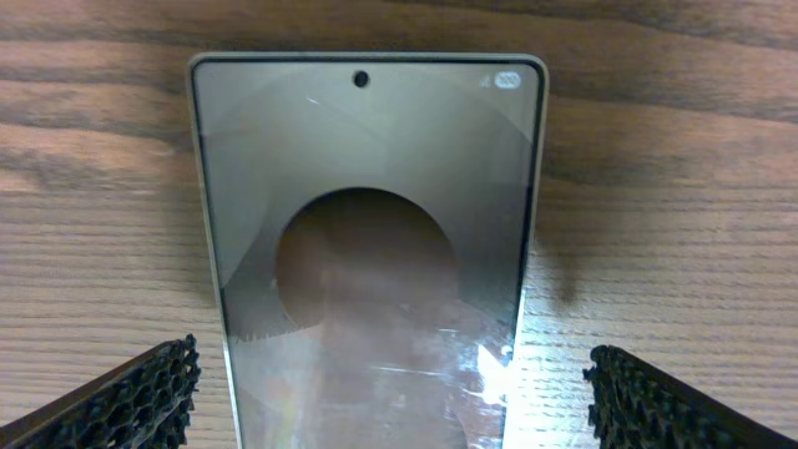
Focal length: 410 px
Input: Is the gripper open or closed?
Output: The gripper is open, with its two fingers held well apart.
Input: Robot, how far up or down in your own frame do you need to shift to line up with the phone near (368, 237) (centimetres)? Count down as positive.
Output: -2.7
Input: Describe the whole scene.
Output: A flat rectangular object that looks like a phone, with a glossy, reflective face and a small dark hole near its top edge, lies on a brown wood-grain surface. Two black gripper fingers with a honeycomb-like texture reach in from the lower left and lower right corners. A bright glare shows near the lower right of the glossy face.
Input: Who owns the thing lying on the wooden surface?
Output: Can't tell from the photo.
